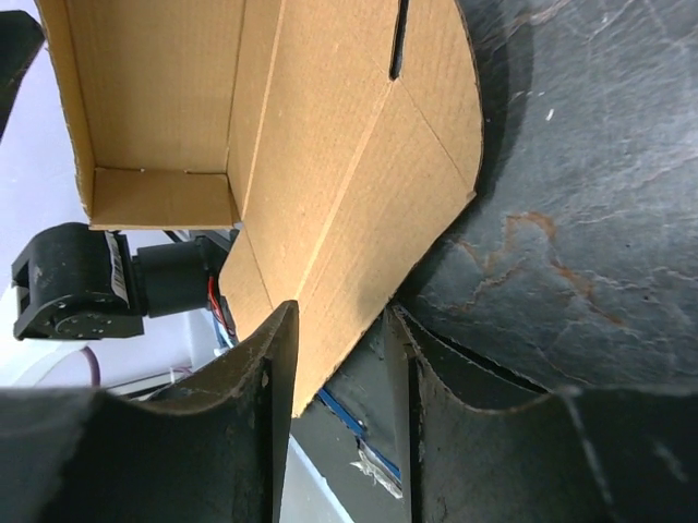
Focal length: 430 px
* **the spot at (218, 136) depth value:** 11.6 in
* **the spot at (320, 390) depth:** 8.5 in
* **more distant: the spot at (474, 230) or the spot at (600, 153):** the spot at (474, 230)
* **the spot at (288, 72)-the spot at (344, 125) closer to camera:** the spot at (344, 125)
